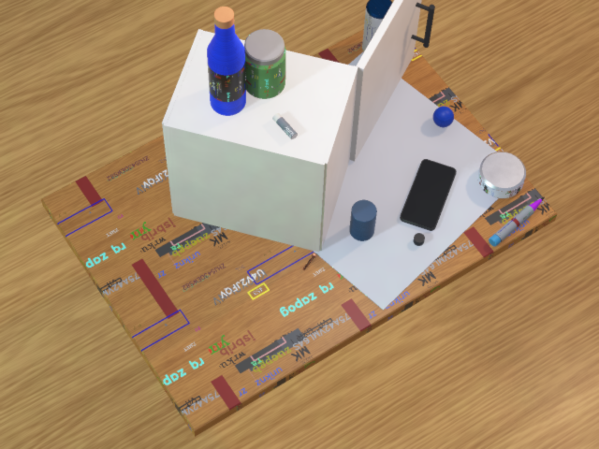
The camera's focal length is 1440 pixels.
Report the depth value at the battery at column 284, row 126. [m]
2.34 m
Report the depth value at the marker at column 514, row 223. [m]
2.59 m
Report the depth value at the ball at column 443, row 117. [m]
2.68 m
